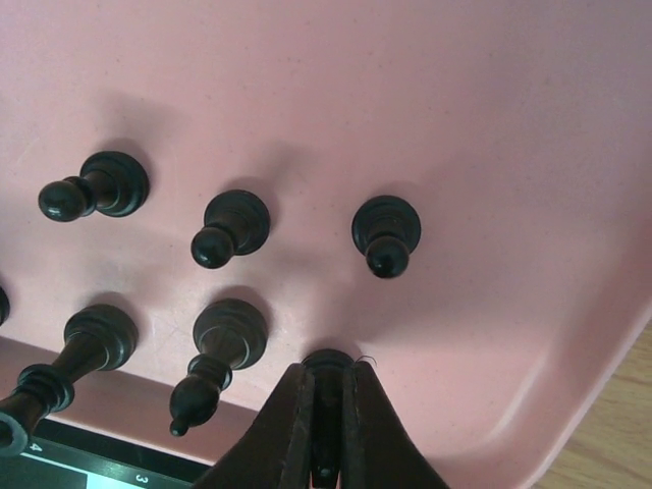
please estimate depth for the spot at (580, 413)
Answer in millimeters. Roughly is fine.
Answer: 94 mm from the camera.
Depth reading at the spot at (311, 122), in millimeters? Roughly is fine.
Answer: The camera is 88 mm from the spot at (311, 122).
Checking: how far is the spot at (484, 69) from my camera right now, in millimeters? Roughly is fine.
Answer: Approximately 82 mm.
